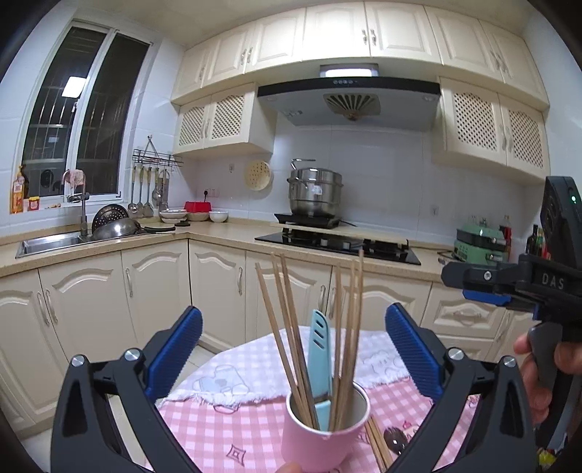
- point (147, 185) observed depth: 136 centimetres.
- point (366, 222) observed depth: 134 centimetres.
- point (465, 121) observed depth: 74 centimetres.
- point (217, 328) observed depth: 120 centimetres.
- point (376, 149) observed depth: 124 centimetres.
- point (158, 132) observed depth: 133 centimetres.
